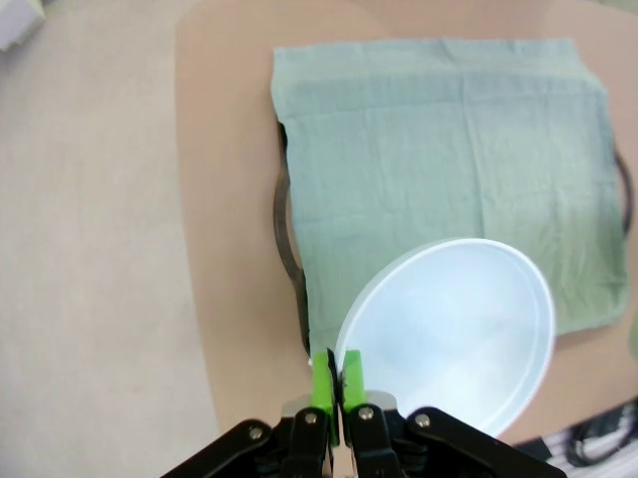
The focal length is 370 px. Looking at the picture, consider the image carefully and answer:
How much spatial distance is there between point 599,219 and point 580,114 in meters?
0.149

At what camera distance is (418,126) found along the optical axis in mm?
368

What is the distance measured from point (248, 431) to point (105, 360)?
117.7cm

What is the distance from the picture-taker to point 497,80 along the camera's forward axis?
14.75 inches

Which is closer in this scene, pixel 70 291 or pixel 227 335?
pixel 227 335

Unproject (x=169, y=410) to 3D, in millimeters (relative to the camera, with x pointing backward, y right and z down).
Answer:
(-1022, -482, 554)

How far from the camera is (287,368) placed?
0.376 m

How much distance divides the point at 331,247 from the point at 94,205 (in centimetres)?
95.2

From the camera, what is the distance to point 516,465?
75 mm

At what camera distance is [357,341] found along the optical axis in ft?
0.499

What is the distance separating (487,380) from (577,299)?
0.337 m

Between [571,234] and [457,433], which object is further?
[571,234]

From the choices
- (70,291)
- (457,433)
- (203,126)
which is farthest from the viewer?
(70,291)

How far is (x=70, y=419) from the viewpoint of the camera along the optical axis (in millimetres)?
991

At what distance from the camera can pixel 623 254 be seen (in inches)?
16.31

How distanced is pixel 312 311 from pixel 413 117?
229 mm

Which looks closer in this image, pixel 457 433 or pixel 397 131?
pixel 457 433

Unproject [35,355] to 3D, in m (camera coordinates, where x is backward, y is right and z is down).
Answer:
(-0.975, -1.006, 0.410)

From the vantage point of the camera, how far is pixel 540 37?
0.391 m

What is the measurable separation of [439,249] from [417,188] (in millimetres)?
240

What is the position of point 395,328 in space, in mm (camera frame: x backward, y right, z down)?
(-158, 34, 40)

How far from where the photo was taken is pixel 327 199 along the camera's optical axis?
1.207ft

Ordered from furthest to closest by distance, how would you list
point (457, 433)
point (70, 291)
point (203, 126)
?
1. point (70, 291)
2. point (203, 126)
3. point (457, 433)
